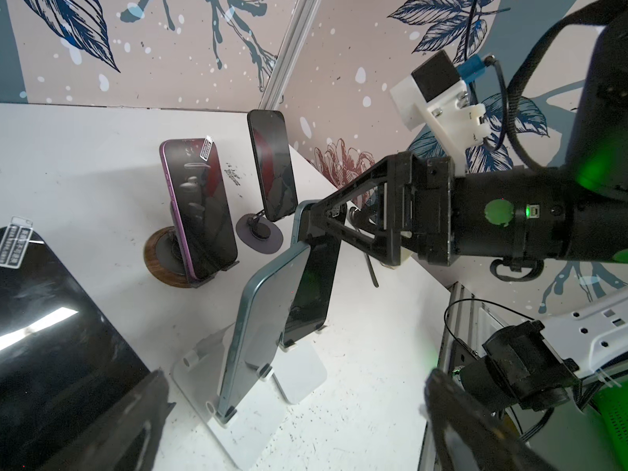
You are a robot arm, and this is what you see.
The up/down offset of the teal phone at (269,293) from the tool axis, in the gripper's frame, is 0.024 meters down.
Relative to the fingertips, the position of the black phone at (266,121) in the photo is higher.
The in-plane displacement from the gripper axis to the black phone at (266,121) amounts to 0.036 meters to the left and 0.047 meters up.
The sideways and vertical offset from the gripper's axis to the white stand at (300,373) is 0.009 meters to the right and 0.199 meters down.
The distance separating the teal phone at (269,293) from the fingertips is 0.081 meters.
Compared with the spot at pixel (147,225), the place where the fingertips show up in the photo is lower.
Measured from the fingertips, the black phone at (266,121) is 0.346 meters away.
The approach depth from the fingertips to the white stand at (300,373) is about 0.150 meters.
